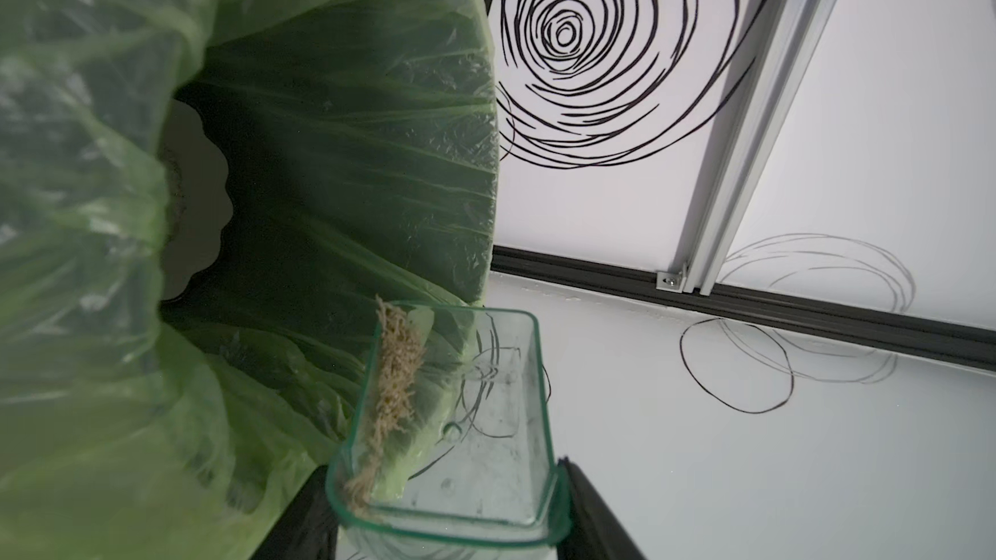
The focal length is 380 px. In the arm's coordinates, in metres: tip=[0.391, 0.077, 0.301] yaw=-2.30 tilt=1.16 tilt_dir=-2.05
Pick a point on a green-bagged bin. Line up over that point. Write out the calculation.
Green-bagged bin: pixel (119, 442)
Where the gripper would land: (447, 482)
Offset right in the picture ≈ -0.044 m
Offset up in the picture ≈ 0.025 m
Picture right, in the arm's axes = (cos(yaw), sin(yaw)) = (cos(-2.30), sin(-2.30)) = (-0.666, -0.746)
Picture up, in the arm's axes = (-sin(yaw), cos(yaw)) = (0.746, -0.666)
Move = offset right × picture right + offset up × picture up = -0.044 × (-0.666, -0.746) + 0.025 × (0.746, -0.666) = (0.048, 0.016) m
Target = tip + move = (0.391, 0.077) + (0.048, 0.016) = (0.439, 0.093) m
Length of the move = √(0.048² + 0.016²) = 0.051 m
Lined up to begin with (within 0.02 m)? 0.051 ≥ 0.02, so no
